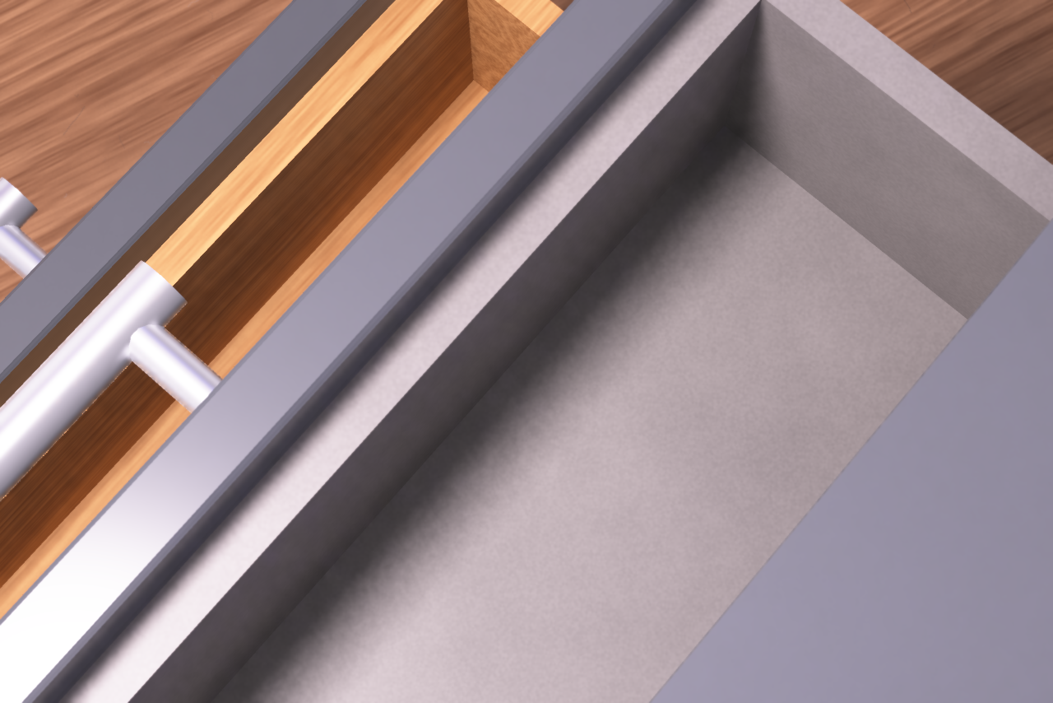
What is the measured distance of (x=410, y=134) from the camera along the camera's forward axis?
43.9 centimetres

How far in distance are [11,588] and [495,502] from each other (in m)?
0.15

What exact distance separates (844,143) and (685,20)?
44mm

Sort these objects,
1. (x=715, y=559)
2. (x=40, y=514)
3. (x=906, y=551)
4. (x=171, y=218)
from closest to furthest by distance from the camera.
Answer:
(x=906, y=551) < (x=715, y=559) < (x=171, y=218) < (x=40, y=514)

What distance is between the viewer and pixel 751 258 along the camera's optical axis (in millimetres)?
347

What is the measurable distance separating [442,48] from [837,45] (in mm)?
141

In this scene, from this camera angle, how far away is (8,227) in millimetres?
400

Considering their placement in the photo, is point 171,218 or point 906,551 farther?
point 171,218

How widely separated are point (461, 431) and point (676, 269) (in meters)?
0.05

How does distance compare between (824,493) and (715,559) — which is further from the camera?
(715,559)

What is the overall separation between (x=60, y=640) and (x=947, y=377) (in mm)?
134

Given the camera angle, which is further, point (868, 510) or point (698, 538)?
point (698, 538)

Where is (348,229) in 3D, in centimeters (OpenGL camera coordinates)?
(-4.5, 3.1, -44.2)

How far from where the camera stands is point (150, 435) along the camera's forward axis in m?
0.43

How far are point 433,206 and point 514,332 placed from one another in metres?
0.05

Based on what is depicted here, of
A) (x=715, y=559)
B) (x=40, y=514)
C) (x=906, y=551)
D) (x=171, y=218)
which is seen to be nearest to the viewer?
(x=906, y=551)

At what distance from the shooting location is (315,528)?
295mm

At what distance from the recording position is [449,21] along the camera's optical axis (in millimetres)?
405

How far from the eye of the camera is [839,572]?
0.811 ft

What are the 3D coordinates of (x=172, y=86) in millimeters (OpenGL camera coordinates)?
(-113, 84, -559)

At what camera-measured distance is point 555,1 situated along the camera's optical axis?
0.57 meters

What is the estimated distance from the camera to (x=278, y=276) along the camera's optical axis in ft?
1.41

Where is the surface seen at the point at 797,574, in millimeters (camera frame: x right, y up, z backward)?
(38, -31, -247)
